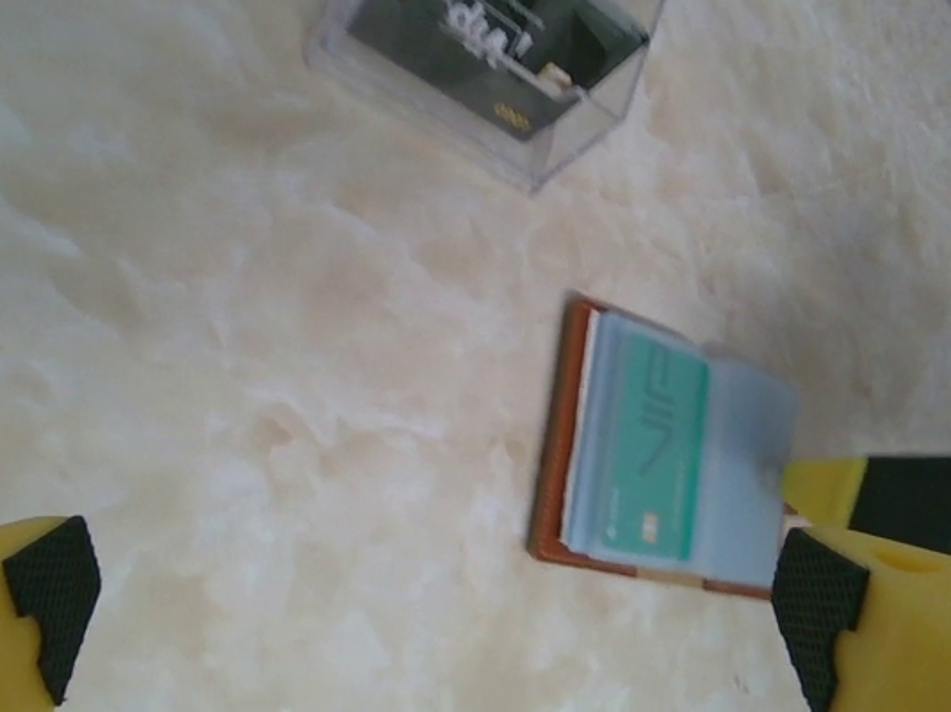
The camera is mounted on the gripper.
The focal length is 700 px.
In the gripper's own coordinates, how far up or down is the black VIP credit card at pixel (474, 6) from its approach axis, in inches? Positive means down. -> -2.3
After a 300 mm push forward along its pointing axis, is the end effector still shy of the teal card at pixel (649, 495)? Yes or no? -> no
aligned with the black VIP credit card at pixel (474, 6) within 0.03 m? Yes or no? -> no
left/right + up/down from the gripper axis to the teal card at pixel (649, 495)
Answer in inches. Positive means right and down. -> [3.4, 4.9]
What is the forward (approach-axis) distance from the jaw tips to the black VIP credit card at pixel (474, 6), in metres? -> 0.182
